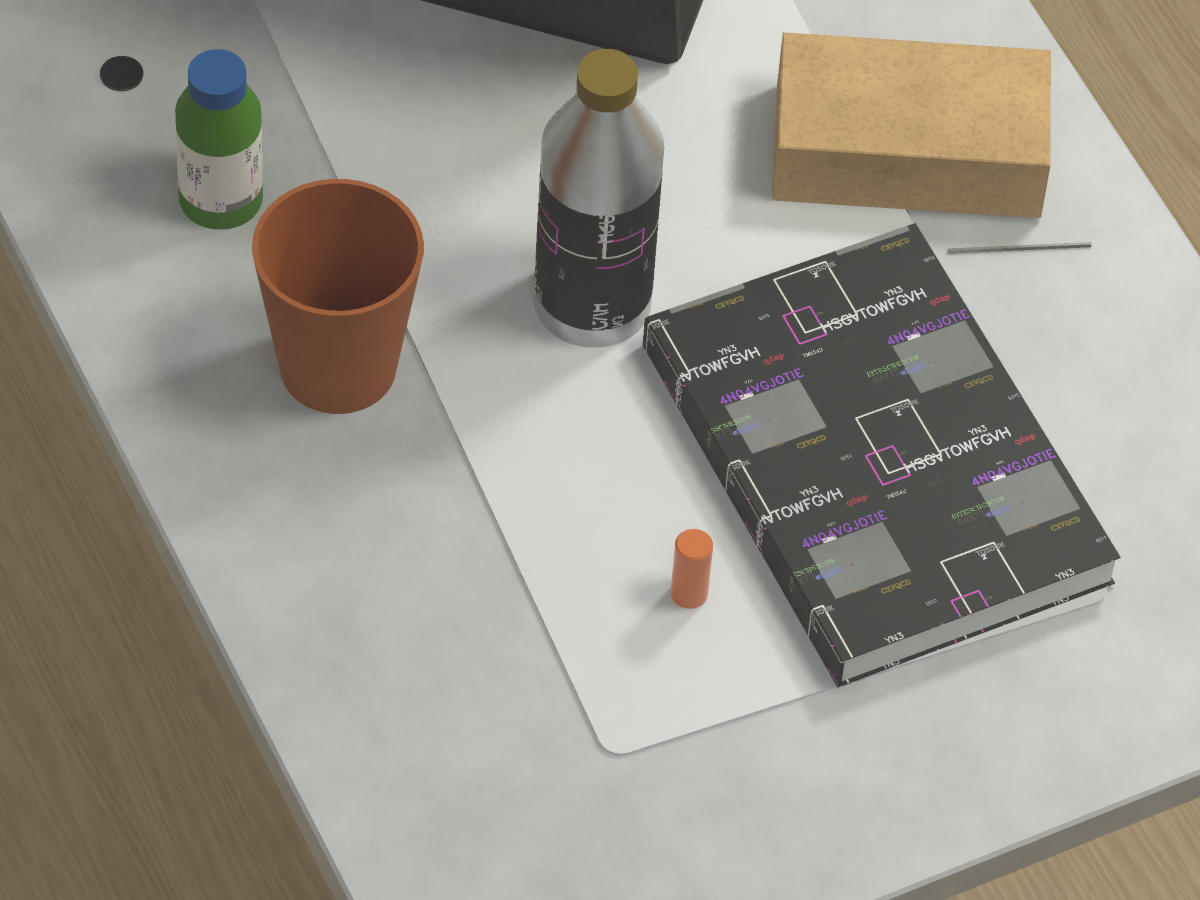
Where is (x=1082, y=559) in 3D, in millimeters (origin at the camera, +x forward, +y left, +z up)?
(2630, -242, -55)

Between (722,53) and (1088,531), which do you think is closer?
(1088,531)

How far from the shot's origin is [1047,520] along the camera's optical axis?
8.671 ft

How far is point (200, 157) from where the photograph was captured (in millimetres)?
2713

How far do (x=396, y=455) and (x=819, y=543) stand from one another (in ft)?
0.737

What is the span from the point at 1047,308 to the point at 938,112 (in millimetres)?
118

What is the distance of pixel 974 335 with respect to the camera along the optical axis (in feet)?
8.883

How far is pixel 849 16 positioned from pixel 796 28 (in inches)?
1.24

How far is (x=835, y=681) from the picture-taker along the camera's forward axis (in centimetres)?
260.9

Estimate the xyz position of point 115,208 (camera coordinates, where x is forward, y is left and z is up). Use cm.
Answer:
(276.6, 25.5, 12.7)

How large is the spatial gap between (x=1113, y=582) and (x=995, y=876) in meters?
0.172

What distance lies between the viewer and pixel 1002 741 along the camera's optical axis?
2.598 metres

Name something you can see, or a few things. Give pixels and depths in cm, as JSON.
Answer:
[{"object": "bottle", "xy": [598, 207], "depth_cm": 262.6}, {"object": "cup", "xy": [338, 289], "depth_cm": 270.8}]

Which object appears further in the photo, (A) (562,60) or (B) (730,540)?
(A) (562,60)

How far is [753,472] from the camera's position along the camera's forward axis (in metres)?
2.653

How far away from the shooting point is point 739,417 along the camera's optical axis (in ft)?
8.765

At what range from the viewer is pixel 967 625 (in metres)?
2.622
